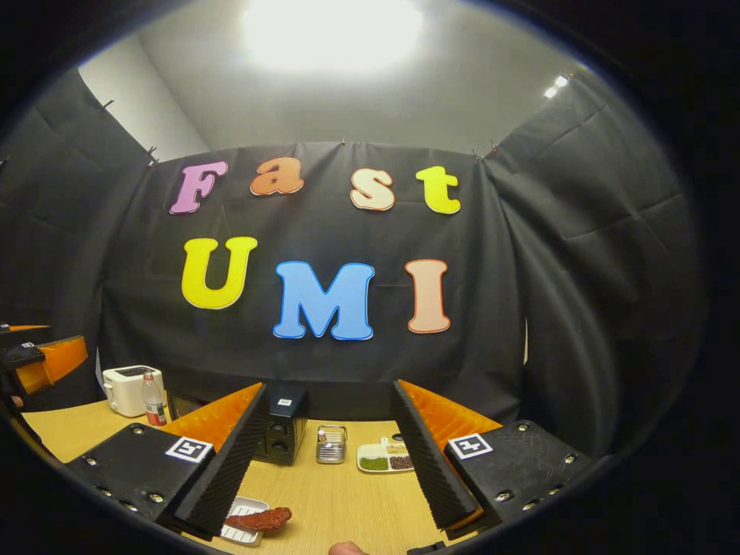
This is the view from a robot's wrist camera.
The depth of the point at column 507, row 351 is 30.7 inches.
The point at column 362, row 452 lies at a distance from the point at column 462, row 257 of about 31.0 inches.
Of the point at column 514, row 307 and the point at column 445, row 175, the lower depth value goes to the point at column 514, row 307.
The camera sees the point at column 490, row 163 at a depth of 39.4 inches.
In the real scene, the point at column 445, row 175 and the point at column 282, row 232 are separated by 29.9 inches, point to point.
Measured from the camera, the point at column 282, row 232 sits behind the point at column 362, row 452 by 13.9 inches.
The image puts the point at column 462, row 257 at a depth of 34.8 inches.
